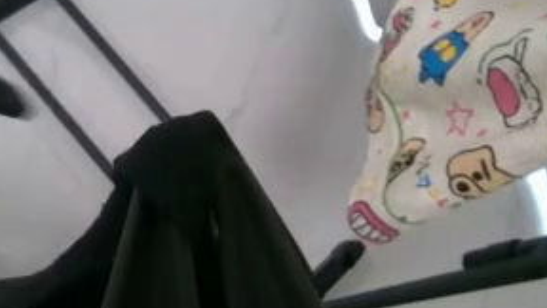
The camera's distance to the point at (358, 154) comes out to 1.21 metres.
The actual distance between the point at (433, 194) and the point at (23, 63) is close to 0.79 metres.
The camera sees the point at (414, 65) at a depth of 0.45 metres.
